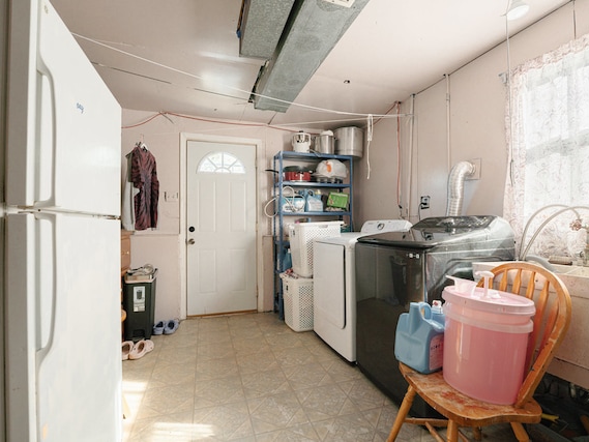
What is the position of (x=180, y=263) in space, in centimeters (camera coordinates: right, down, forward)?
(-135, 50, 314)

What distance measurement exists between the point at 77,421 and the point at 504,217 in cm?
239

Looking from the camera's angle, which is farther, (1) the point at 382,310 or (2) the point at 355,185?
(2) the point at 355,185

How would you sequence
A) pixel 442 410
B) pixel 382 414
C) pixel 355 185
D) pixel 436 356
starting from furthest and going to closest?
pixel 355 185
pixel 382 414
pixel 436 356
pixel 442 410

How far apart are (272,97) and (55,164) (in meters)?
1.93

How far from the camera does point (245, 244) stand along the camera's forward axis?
3397 mm

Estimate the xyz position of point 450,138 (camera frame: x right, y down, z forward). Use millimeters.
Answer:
(1317, -697, 2233)

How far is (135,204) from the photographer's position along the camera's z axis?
257 centimetres

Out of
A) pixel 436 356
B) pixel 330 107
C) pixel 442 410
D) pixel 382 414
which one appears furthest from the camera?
pixel 330 107

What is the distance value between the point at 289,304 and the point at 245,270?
2.65 feet

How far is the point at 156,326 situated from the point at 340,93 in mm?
3117

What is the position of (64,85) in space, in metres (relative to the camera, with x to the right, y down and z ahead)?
(-0.67, -0.39, 0.77)

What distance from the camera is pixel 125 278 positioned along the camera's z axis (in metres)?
2.53

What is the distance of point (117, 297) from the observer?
133 centimetres

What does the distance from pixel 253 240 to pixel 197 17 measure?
2355 mm

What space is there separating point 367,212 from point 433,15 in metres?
2.20

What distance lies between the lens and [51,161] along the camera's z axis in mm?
707

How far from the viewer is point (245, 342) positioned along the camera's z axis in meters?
2.55

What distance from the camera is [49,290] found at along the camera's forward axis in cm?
71

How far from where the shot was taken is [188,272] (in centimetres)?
319

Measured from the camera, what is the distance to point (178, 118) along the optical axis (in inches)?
124

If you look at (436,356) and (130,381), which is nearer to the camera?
(436,356)

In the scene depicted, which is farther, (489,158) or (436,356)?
(489,158)
